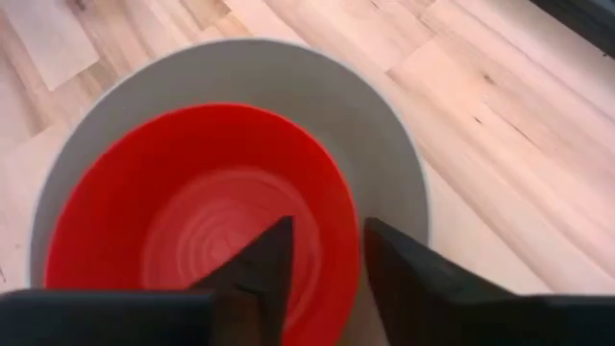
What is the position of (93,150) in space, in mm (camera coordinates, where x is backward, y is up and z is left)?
(-144, 12, 98)

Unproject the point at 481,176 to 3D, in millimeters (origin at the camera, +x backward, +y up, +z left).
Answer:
(-176, 0, -101)

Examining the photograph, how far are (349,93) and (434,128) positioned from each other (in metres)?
0.074

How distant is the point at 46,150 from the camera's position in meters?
0.209

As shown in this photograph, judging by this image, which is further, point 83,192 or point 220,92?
point 220,92

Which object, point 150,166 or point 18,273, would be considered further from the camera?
point 18,273

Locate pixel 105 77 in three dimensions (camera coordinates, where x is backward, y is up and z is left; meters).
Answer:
(-0.223, 0.071, 0.144)

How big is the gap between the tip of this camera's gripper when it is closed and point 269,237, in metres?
0.031

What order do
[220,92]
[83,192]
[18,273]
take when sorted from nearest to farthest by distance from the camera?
[83,192], [220,92], [18,273]

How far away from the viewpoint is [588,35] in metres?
0.192

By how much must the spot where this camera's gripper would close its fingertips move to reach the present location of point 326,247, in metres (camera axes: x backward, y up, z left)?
(-0.027, -0.012, 0.001)

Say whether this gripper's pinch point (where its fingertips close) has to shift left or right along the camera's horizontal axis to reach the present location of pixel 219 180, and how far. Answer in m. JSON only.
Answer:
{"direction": "left", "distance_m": 0.053}

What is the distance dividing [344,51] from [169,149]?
13.1 cm

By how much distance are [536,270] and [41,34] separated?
1.217 feet

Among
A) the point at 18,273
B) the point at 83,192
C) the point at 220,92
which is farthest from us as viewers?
the point at 18,273

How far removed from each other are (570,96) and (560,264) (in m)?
0.101

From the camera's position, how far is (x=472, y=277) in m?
0.065

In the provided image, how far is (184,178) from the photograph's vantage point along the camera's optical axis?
15.5cm

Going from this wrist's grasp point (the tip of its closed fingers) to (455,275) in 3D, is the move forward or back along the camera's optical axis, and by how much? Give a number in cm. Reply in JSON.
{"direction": "back", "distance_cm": 4.3}

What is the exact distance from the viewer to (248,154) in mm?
152

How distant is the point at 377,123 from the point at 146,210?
117mm

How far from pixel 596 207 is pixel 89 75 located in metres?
0.331

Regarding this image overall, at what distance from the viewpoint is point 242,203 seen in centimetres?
15.5

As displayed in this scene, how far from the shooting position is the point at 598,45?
0.191 metres

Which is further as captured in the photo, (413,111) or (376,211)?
(413,111)

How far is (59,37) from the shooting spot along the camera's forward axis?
0.239 metres

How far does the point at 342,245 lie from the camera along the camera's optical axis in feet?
0.415
